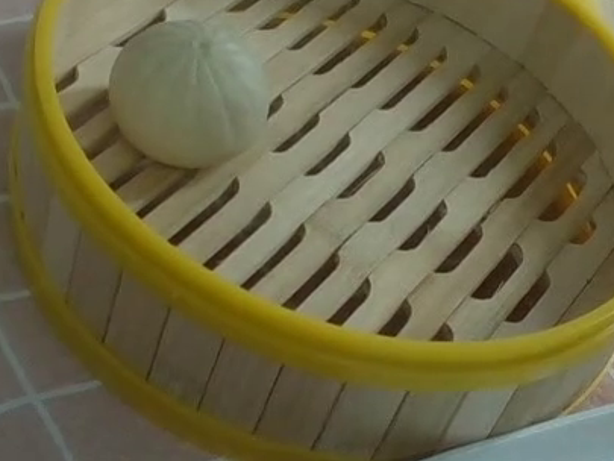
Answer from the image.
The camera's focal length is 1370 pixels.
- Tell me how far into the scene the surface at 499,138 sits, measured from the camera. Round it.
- 50 centimeters
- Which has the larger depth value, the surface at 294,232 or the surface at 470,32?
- the surface at 470,32
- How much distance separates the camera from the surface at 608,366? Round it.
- 48 centimeters
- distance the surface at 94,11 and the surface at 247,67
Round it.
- 7 centimeters
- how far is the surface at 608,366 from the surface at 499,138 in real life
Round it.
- 9 centimeters
